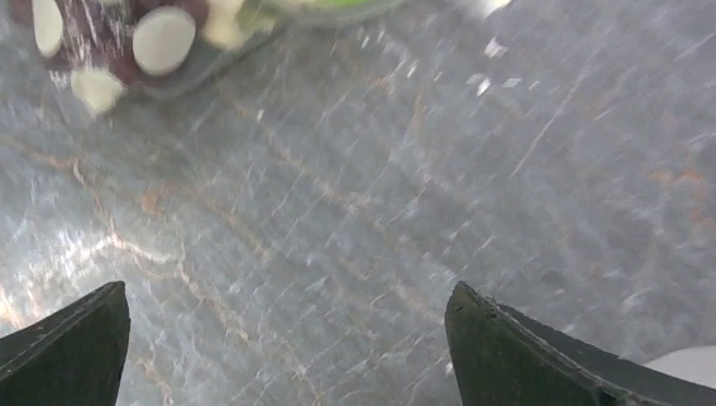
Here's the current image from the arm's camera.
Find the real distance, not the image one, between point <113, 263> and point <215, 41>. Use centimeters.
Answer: Best guess: 12.4 centimeters.
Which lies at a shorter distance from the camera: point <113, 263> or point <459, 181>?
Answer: Looks like point <113, 263>.
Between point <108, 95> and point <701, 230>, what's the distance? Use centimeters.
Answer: Close to 32.5 centimeters.
